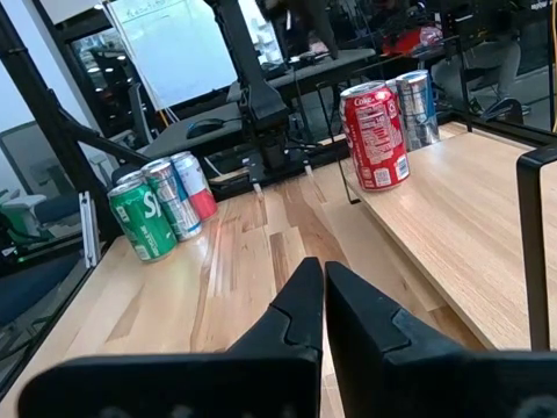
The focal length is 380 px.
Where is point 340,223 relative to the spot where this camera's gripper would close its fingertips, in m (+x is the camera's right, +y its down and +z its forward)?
(0.072, 0.002, 0.415)

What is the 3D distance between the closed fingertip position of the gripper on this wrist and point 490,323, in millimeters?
187

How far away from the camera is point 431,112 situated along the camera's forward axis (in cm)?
59.9

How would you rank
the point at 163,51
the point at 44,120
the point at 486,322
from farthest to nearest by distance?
the point at 163,51, the point at 44,120, the point at 486,322

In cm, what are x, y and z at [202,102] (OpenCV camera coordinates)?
(-62.7, -88.1, 315.0)

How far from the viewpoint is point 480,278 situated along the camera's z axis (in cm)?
27.7

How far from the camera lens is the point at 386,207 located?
425 millimetres

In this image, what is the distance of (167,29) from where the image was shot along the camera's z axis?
2.87 m

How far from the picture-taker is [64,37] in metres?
3.49

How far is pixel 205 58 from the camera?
3.00 metres

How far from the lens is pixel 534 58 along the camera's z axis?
3.18 meters

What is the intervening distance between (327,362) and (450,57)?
244.8cm

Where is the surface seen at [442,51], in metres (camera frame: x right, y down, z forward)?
(1.004, -0.961, 2.243)

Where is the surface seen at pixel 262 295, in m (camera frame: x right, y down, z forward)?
(-0.017, 0.099, 0.432)

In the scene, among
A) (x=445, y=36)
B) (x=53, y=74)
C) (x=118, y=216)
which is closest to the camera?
(x=118, y=216)

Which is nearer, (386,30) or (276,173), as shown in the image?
(276,173)

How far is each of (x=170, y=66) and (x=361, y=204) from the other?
2.83 meters

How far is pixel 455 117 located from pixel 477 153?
30.0cm

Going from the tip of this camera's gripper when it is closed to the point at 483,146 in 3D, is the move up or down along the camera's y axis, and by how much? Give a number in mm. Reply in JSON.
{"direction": "up", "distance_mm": 100}

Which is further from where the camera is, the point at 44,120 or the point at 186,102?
the point at 186,102

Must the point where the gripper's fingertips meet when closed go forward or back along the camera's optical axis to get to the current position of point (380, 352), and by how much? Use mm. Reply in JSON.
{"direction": "back", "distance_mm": 50}

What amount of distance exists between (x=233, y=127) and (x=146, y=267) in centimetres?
64.4

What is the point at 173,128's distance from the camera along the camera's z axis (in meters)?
1.51

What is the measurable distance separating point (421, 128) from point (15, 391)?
2.119ft

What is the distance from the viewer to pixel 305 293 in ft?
0.26

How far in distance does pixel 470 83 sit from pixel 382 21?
96.2cm
